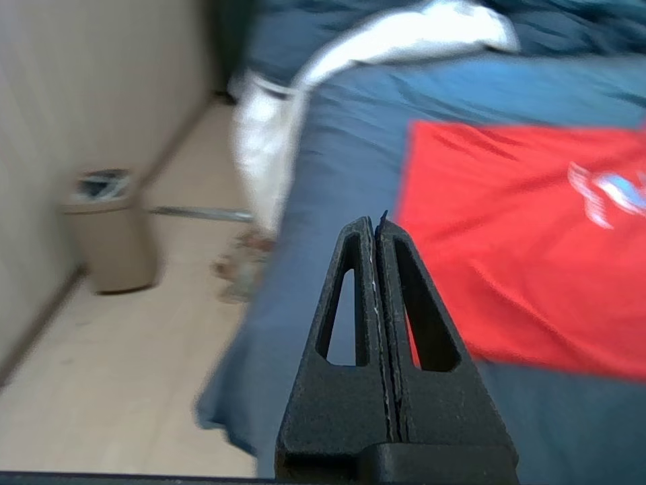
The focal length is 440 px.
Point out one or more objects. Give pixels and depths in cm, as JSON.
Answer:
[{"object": "garment", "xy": [576, 256], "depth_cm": 40.7}]

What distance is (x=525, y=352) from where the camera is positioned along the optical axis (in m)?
0.355

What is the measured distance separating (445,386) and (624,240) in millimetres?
442

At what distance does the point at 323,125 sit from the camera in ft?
2.178

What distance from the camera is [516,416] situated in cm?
37.7

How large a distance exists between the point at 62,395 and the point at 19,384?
102 millimetres

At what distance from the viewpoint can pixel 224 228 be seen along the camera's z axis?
1339 mm

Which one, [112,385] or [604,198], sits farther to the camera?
[112,385]

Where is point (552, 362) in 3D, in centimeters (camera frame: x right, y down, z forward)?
(19.0, 9.9, 35.2)

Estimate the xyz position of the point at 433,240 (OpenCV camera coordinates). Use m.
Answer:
(0.109, -0.002, 0.428)

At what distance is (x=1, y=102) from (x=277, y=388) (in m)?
0.911

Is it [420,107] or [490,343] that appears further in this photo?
[420,107]

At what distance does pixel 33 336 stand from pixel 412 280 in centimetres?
115.9

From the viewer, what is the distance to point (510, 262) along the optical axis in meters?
0.406

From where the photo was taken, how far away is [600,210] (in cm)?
46.4

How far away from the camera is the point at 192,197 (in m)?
1.493

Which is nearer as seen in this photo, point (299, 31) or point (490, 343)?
point (490, 343)

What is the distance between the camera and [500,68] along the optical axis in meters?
0.899
